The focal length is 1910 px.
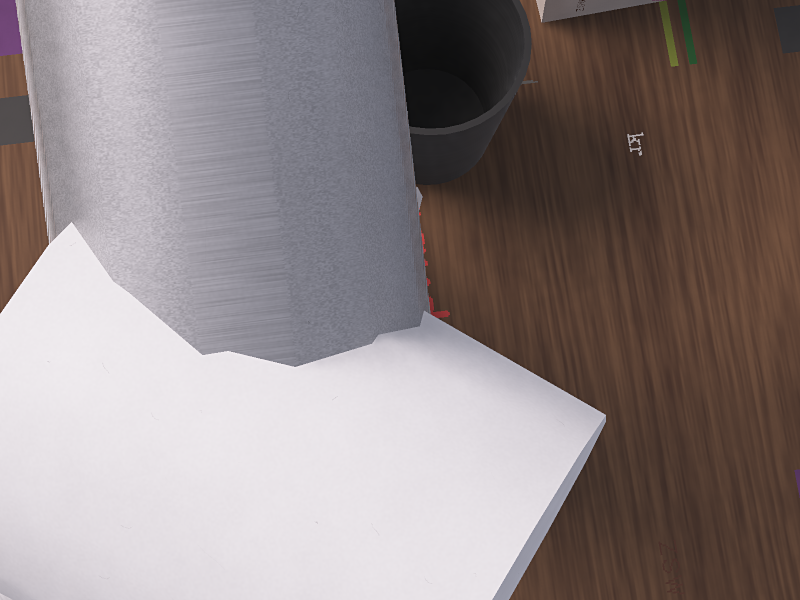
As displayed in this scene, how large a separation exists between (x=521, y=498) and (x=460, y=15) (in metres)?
0.550

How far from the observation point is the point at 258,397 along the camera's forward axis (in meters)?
0.347

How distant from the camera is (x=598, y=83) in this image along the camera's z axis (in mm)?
917

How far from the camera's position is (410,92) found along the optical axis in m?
0.910

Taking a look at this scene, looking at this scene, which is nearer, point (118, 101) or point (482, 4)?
point (118, 101)

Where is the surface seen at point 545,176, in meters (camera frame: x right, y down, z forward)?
(0.069, -0.058, 0.902)

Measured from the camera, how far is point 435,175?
88.2cm

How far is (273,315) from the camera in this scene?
35.0cm

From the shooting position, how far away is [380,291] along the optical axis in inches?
14.23

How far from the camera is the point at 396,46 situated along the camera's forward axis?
0.378m

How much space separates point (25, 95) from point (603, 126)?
0.905 ft

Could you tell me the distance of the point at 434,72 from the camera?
2.998 ft

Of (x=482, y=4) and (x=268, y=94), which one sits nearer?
(x=268, y=94)

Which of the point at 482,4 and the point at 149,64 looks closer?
the point at 149,64

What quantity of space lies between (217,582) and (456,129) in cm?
48.5

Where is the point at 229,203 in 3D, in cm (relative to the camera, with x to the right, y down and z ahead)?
(-3.1, -1.7, 34.7)

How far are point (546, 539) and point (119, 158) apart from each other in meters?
0.530

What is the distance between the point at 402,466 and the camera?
343 mm

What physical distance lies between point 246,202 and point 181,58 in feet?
0.093

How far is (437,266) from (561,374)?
7.7 centimetres

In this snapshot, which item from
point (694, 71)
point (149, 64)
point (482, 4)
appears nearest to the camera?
point (149, 64)

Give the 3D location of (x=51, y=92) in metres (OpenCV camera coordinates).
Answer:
(-0.065, -0.039, 0.358)

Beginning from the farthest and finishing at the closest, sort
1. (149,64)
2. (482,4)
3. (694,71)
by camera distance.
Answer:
(694,71), (482,4), (149,64)
